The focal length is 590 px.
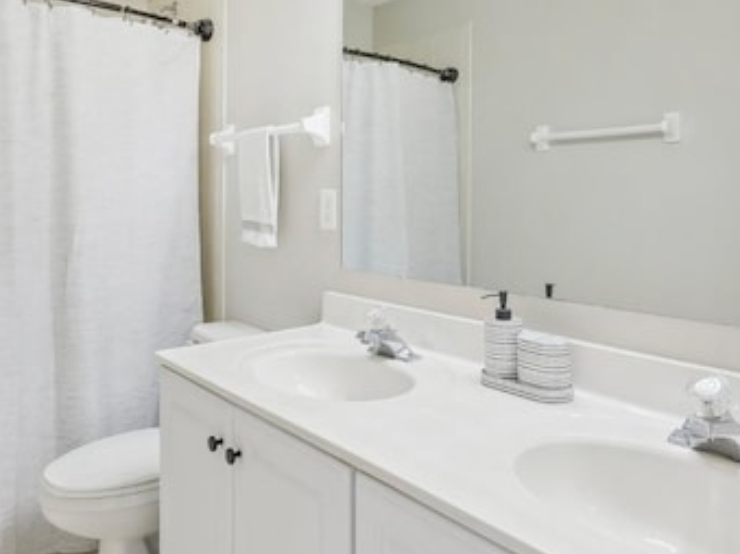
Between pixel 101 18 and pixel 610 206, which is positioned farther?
pixel 101 18

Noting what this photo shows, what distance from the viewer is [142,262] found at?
2.09 metres

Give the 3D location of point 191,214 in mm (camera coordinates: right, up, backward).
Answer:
(-672, 241, -2189)

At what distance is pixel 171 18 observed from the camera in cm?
216

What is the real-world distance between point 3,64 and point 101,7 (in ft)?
1.26

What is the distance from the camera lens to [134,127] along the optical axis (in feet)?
6.65

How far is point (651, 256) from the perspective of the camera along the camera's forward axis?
1.12 metres

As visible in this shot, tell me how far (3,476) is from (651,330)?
72.2 inches

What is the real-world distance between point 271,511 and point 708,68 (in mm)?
1082

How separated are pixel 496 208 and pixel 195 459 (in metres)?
0.86

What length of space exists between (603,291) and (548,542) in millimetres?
615

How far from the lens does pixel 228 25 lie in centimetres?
206

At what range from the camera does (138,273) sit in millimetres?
2081

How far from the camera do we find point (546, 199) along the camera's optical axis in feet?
4.17

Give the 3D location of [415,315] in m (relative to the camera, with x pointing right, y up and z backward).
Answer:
(0.11, -0.09, -1.49)

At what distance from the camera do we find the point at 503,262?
134 centimetres

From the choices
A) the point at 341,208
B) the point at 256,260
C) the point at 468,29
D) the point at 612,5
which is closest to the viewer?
the point at 612,5

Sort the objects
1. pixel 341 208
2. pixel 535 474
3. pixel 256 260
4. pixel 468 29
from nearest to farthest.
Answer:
1. pixel 535 474
2. pixel 468 29
3. pixel 341 208
4. pixel 256 260

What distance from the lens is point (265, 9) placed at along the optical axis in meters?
1.89

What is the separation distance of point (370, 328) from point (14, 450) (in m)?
1.21

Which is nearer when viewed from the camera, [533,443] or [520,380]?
[533,443]

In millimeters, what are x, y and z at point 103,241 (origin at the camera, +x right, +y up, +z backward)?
(-911, 130, -1994)

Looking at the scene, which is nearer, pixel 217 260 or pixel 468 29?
pixel 468 29
